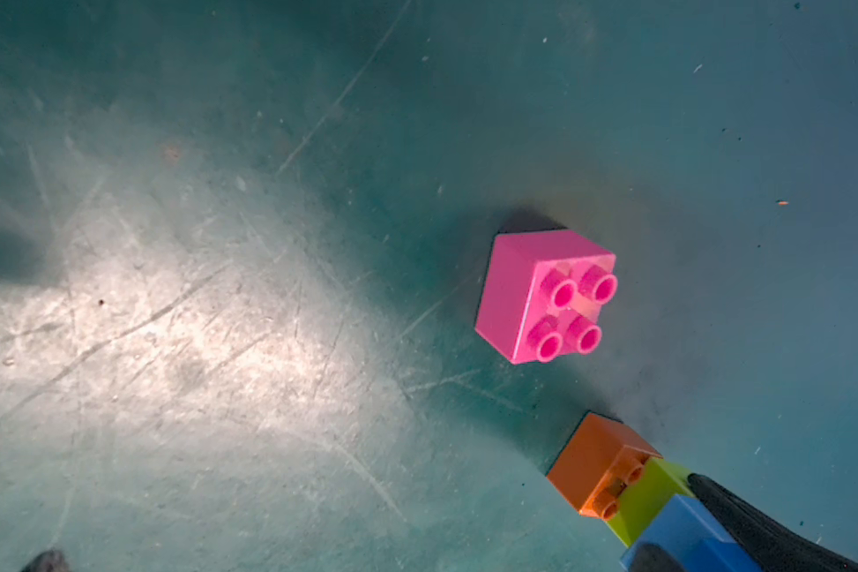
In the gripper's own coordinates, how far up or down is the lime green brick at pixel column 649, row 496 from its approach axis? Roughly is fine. Down: 10 cm
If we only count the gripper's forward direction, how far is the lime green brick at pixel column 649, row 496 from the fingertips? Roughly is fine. Approx. 9 cm
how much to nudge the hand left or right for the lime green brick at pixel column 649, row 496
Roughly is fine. Right: 11 cm
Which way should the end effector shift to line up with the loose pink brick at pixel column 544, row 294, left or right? Right
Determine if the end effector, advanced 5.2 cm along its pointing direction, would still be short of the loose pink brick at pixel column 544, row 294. Yes
